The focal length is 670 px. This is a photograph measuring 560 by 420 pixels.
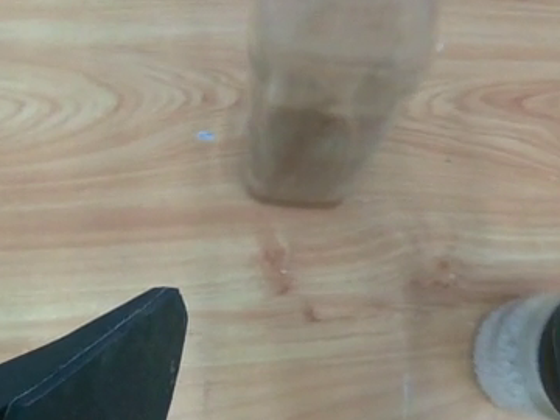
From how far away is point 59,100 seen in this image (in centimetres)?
37.1

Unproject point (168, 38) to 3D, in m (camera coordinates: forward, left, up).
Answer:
(0.381, 0.059, 0.094)

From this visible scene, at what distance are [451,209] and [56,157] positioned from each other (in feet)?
0.70

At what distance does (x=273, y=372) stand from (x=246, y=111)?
0.463ft

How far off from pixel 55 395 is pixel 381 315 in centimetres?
27.6

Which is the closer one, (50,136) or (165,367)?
(165,367)

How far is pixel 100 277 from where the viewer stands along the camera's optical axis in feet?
1.16

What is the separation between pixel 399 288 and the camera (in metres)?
0.36

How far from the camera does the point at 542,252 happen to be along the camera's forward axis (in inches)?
14.46

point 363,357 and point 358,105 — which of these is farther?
point 363,357

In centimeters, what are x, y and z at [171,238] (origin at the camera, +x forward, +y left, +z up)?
(35.9, 5.5, -1.5)

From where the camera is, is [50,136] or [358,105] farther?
[50,136]

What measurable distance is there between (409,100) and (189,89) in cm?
12.3

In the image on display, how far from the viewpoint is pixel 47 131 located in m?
0.37

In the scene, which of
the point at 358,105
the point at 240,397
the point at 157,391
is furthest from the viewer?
the point at 240,397

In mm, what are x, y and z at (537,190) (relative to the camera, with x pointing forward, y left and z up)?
(374, -150, 12)

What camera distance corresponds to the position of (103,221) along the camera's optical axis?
359 mm

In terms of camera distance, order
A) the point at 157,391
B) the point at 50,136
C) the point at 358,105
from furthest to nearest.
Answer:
the point at 50,136
the point at 358,105
the point at 157,391

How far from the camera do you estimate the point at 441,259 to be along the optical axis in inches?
14.33

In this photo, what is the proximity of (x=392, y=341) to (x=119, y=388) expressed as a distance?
0.836ft

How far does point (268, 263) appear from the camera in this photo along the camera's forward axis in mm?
359

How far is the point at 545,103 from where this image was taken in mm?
385

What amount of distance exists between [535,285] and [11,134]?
29.2 cm
